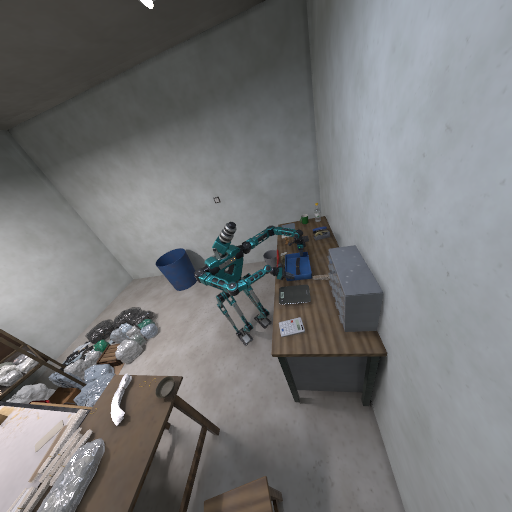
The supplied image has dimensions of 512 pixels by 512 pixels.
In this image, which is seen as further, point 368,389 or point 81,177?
point 81,177

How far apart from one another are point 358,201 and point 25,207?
13.100 feet

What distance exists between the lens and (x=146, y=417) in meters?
0.979

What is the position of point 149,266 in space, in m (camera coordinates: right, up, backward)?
(-2.097, -0.207, -3.591)

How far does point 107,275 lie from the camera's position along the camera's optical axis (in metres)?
3.376

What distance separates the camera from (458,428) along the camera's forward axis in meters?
0.483

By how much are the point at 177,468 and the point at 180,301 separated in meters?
1.857

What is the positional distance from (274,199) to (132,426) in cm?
246.6

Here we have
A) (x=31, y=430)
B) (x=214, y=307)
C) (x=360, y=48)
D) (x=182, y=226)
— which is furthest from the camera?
(x=182, y=226)

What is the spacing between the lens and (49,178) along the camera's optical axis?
9.019ft

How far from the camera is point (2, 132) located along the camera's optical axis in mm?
2373

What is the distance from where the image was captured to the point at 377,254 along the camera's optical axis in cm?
84.0

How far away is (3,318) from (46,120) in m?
2.476

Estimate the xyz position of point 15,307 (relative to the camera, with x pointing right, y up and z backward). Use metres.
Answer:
(-2.993, -0.641, -2.270)

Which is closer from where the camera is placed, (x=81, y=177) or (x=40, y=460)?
(x=40, y=460)

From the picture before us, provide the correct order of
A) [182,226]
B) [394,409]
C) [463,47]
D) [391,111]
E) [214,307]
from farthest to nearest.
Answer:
[182,226]
[214,307]
[394,409]
[391,111]
[463,47]

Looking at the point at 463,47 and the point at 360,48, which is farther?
the point at 360,48

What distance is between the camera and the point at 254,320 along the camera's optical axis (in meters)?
2.217

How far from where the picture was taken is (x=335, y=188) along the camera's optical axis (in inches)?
58.12

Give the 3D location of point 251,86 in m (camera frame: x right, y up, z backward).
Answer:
(-0.046, 1.741, -1.873)

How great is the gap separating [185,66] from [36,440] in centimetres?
311.5

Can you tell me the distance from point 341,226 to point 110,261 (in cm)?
400.3

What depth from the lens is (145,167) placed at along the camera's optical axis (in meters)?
2.481
